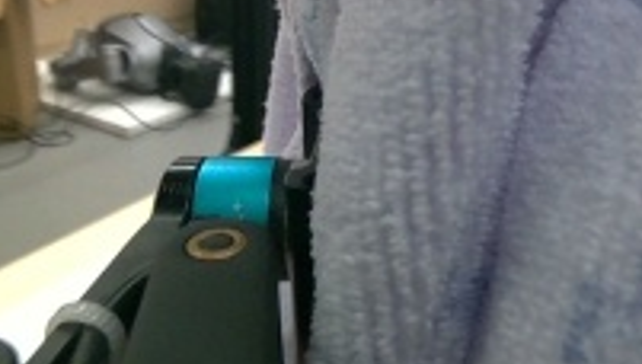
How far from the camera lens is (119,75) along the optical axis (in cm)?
250.6

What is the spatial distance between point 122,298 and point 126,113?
242.6 cm

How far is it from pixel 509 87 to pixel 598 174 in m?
0.011

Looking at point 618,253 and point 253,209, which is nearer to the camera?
point 618,253

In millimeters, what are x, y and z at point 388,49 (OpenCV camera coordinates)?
(6, -12, 62)

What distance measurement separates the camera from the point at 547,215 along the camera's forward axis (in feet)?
0.201

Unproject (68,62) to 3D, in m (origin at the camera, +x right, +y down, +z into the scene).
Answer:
(-0.887, -0.431, 2.525)

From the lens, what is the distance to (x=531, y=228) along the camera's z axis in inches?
2.46

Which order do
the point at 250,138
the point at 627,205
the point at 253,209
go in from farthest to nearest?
the point at 250,138 → the point at 253,209 → the point at 627,205

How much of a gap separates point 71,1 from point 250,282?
9.917 feet

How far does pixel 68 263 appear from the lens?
51.9cm

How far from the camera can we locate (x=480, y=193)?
0.208 ft

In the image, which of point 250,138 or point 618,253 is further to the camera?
point 250,138

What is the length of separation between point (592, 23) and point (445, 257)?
0.025m

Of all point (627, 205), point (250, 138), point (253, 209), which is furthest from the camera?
point (250, 138)

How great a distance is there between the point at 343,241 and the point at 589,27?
3.0 centimetres

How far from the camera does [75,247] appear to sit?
21.31 inches

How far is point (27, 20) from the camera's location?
2226 millimetres

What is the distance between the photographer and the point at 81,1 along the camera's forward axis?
2871 millimetres

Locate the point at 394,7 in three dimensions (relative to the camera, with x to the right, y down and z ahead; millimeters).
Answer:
(7, -16, 61)

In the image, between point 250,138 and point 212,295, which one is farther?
point 250,138

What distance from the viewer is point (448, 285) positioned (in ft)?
0.214
